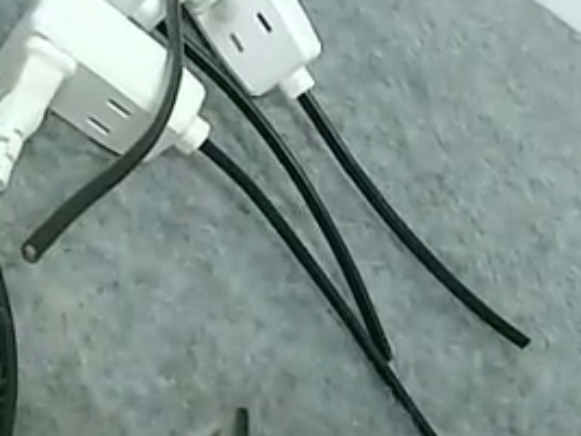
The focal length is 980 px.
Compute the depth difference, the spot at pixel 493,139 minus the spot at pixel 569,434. Approx. 93 mm.
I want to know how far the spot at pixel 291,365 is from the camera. Approx. 286 mm.
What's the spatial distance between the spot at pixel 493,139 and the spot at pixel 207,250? Approx. 224 mm.
